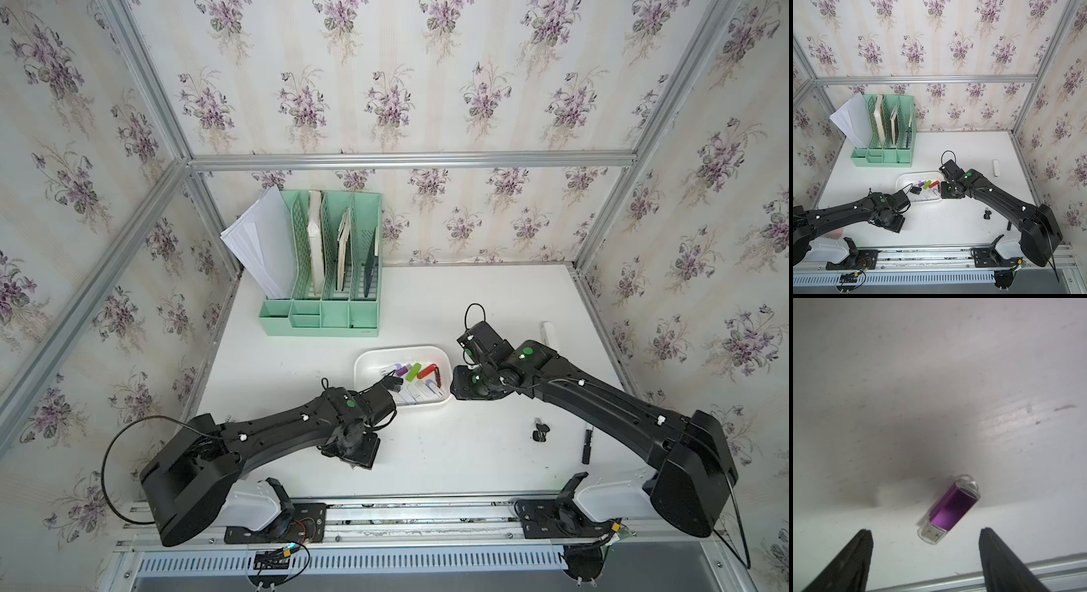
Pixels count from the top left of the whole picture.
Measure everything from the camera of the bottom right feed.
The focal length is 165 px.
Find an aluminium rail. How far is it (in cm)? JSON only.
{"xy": [1076, 559], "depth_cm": 13.1}
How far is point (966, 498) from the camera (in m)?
0.100
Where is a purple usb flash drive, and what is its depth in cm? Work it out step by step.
Position in the image: (949, 509)
Edge pixels: (938, 500), (959, 519)
Apparent size = √((959 - 938)² + (519 - 500)²) = 28 px
Actual size ≈ 1.8 cm
Depth = focal length × actual size / apparent size = 165 × 1.8 / 28 = 10.6 cm
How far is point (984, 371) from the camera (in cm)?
7.6
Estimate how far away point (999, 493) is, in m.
0.106
